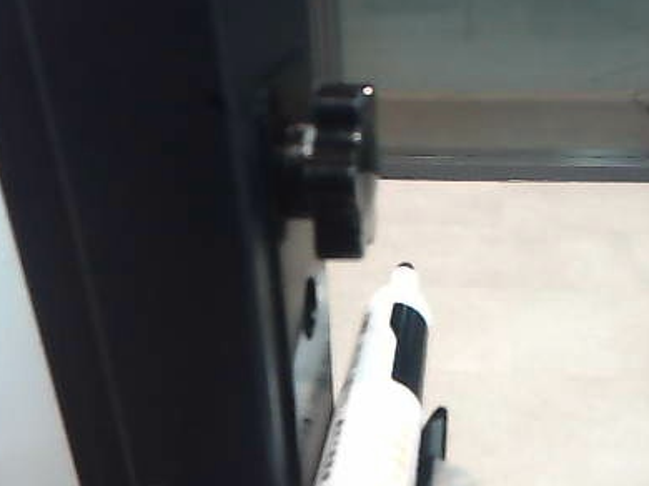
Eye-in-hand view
How far from the camera would you say the black knob is? Measure in centimeters. Return JSON.

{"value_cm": 9.6}

Please estimate the real-world length of the black knob, taking its longest visible dimension. Measure in centimeters. Return JSON.

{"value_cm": 2.3}

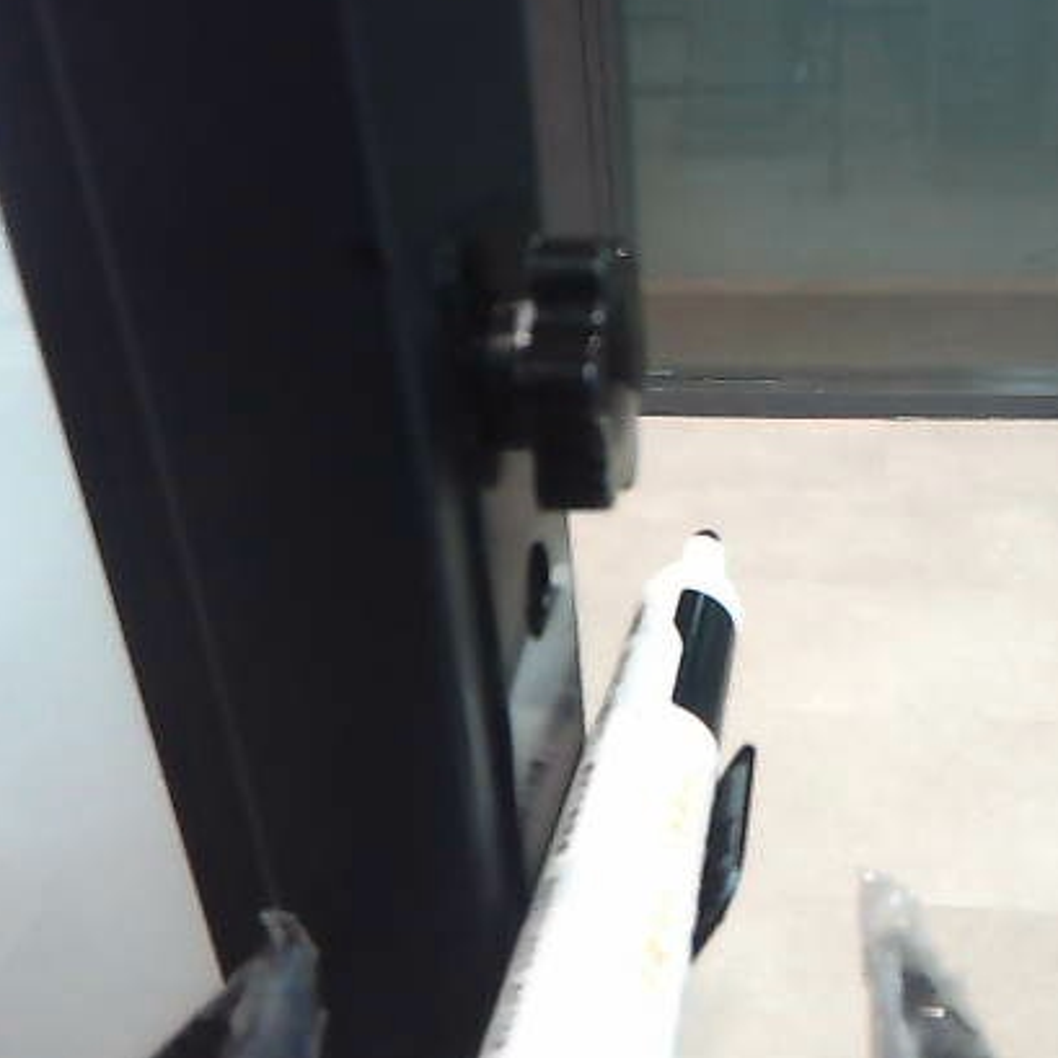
How far from the camera would you say the black knob is? Measure in centimeters. Return JSON.

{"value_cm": 9.2}

